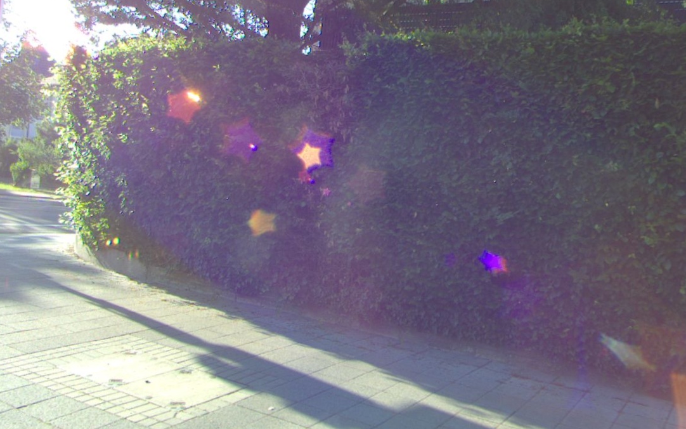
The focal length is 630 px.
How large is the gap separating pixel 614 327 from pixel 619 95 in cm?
180

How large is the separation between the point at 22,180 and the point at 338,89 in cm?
3570

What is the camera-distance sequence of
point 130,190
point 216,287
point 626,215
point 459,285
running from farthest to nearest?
1. point 130,190
2. point 216,287
3. point 459,285
4. point 626,215

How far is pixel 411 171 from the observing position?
19.2ft

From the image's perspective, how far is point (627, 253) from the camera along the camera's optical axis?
4.94 m

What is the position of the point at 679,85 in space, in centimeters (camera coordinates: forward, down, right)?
(468, -94, 258)

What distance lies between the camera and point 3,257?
9184 millimetres

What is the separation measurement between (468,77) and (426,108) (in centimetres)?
46

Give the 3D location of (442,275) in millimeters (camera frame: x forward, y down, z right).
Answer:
(5775, 540, 924)

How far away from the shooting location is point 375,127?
19.8 ft

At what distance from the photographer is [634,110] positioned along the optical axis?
4.78 m

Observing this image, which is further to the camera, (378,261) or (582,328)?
(378,261)

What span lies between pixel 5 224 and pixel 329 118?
11.7m

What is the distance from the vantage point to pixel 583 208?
16.5 ft

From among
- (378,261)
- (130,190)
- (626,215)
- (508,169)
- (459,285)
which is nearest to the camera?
(626,215)

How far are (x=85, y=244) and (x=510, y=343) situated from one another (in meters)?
6.52

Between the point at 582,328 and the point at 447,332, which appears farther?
the point at 447,332

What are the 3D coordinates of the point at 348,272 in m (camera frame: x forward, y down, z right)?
(6.60, 0.59, 0.06)

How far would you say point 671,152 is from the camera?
4692 millimetres

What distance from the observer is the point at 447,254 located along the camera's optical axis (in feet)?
18.8

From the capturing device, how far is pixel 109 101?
26.5 ft

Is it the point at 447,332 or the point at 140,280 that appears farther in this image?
the point at 140,280

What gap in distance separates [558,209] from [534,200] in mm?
231
